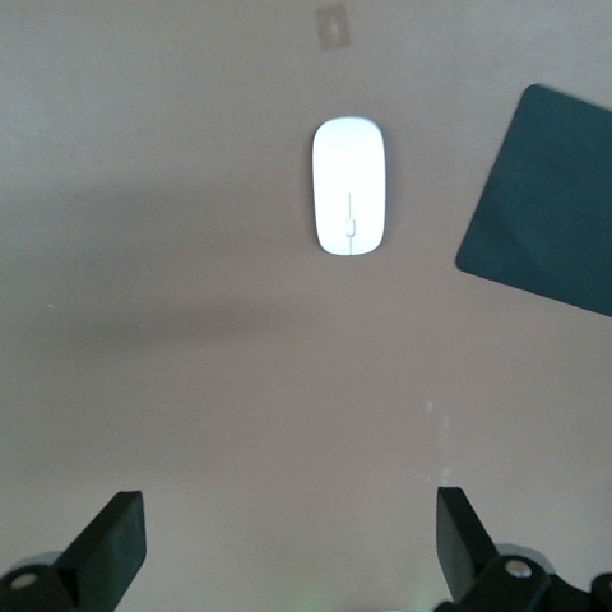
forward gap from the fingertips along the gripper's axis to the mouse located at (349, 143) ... 10 inches
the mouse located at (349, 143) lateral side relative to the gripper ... right
